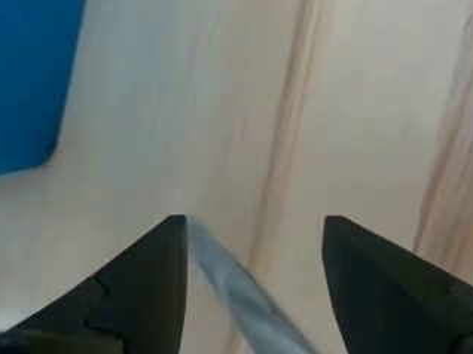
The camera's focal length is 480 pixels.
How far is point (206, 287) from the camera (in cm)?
19.4
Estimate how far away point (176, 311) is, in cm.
8.9
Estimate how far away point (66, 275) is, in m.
0.223
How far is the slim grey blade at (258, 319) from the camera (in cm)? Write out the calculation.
Real size ~ 1.8 cm
Edges: (240, 331), (278, 307)
Apparent size = sqrt((278 - 240)**2 + (331 - 307)**2) = 45 px
Depth = focal length * real size / apparent size = 480 * 1.8 / 45 = 19.2 cm
